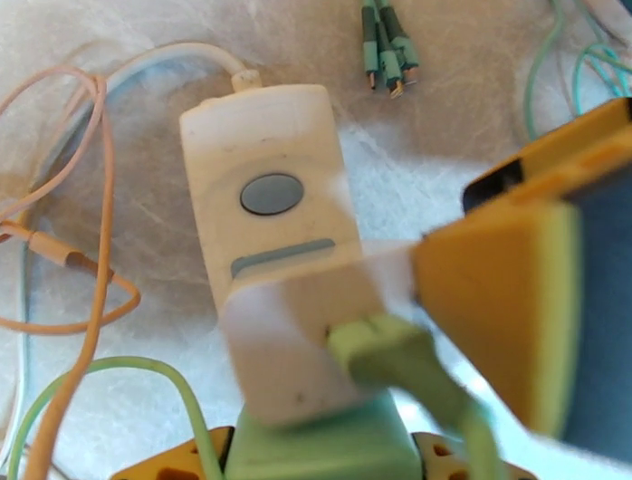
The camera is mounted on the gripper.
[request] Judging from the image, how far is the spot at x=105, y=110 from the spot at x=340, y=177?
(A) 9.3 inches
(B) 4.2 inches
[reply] B
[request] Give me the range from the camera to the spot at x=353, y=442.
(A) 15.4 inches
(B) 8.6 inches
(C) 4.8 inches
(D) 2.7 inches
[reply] D
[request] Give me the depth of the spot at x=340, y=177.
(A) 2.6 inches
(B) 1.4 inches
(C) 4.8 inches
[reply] C
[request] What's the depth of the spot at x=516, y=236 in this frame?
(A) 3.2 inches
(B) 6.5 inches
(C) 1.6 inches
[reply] C
